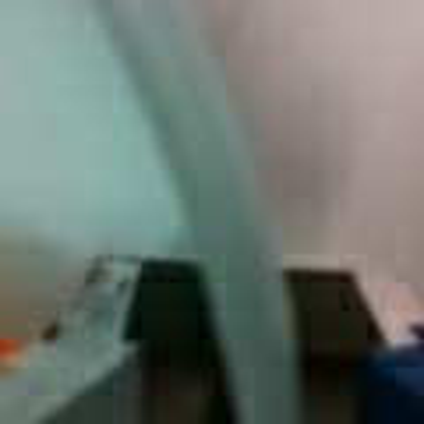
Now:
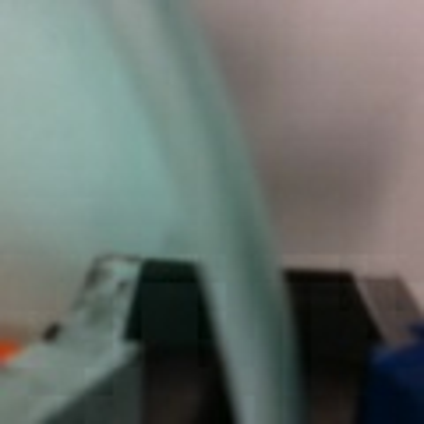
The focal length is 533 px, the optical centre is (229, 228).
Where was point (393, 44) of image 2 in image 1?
out of view
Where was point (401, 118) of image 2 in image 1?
out of view
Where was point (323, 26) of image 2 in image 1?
out of view
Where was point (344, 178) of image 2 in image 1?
out of view
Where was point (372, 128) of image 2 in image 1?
out of view
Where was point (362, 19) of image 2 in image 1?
out of view
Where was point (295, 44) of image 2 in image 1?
out of view
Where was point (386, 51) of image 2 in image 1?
out of view
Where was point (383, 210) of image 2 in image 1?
out of view
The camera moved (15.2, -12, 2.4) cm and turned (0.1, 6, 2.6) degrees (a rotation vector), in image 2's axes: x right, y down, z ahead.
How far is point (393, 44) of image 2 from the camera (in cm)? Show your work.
In image 1: out of view, so can't triangulate
Estimated depth ≈ 15.3 cm
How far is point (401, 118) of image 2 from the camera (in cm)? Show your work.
In image 1: out of view, so can't triangulate
Estimated depth ≈ 16.0 cm
